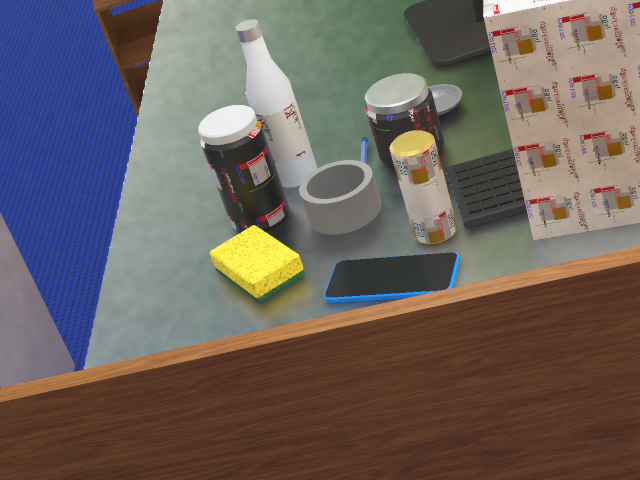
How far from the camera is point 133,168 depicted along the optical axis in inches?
77.43

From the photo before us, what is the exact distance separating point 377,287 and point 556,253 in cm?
20.8

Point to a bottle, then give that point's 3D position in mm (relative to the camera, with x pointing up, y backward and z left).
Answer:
[275, 108], at (170, -1734, 58)

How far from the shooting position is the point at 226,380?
1157 millimetres

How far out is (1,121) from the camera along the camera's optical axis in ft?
14.722

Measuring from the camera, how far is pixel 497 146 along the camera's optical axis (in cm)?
174.6

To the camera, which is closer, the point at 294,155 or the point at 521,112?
the point at 521,112

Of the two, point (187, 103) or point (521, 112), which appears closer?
point (521, 112)

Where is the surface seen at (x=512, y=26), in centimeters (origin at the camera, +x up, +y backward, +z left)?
(22.3, -140.2, -20.1)

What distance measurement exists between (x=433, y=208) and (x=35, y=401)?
0.583m

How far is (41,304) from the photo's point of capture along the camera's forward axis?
10.176ft

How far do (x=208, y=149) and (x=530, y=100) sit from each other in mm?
429

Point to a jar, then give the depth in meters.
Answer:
(243, 168), 1.674 meters

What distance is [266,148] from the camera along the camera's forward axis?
1692 mm

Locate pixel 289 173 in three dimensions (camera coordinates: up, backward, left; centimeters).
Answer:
(8.9, -179.0, 4.1)

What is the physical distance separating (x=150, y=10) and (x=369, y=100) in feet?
5.508

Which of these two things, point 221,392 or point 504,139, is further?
point 504,139

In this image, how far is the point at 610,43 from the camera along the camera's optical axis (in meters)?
1.403

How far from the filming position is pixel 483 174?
167.0 centimetres
